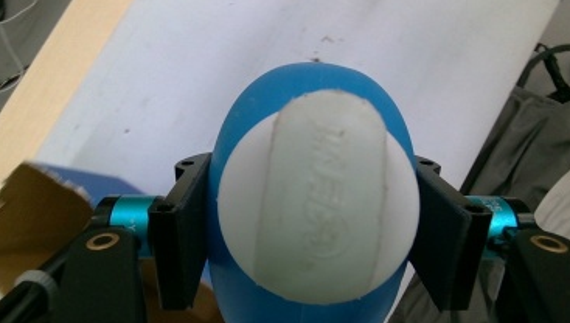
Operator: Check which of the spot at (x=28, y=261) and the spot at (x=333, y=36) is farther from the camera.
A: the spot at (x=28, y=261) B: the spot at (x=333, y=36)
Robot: B
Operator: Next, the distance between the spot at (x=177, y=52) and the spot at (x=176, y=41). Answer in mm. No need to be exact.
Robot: 16 millimeters
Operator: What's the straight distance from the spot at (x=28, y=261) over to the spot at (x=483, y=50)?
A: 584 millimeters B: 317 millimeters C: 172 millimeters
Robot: A
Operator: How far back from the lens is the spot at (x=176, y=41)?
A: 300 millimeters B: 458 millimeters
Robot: B
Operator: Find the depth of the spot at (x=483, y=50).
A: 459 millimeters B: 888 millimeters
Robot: A
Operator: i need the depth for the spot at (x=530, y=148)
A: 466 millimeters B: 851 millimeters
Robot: A
